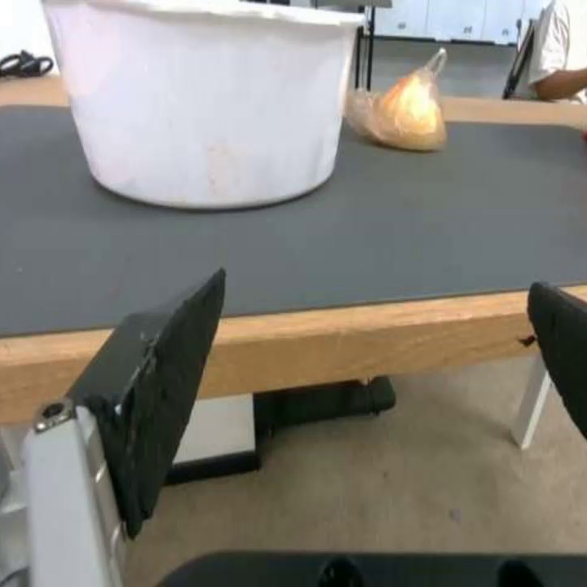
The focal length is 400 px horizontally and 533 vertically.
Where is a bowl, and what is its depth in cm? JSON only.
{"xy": [207, 99], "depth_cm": 22.7}
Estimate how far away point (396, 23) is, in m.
2.768
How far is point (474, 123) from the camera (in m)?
0.584
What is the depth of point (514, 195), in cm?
34.4
